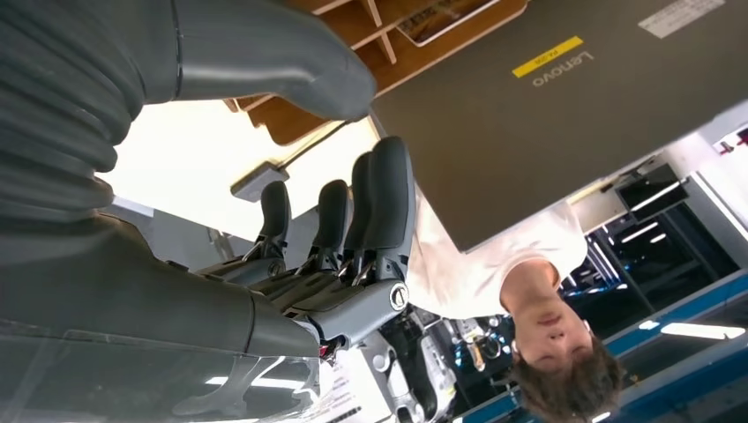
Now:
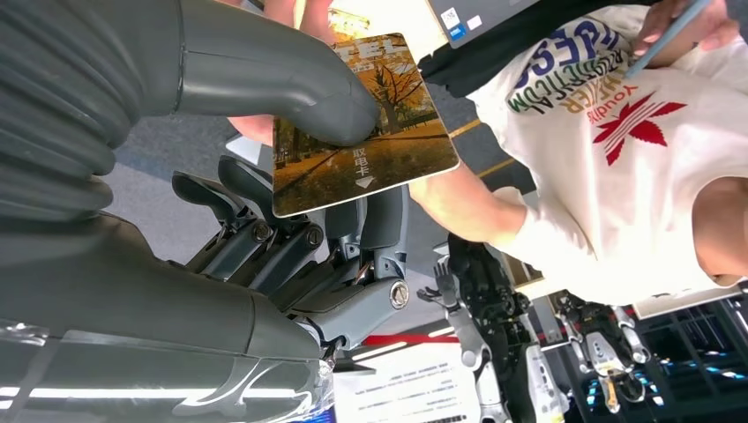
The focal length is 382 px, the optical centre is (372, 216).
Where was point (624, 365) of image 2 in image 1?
[483, 330]
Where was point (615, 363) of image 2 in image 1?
[477, 331]
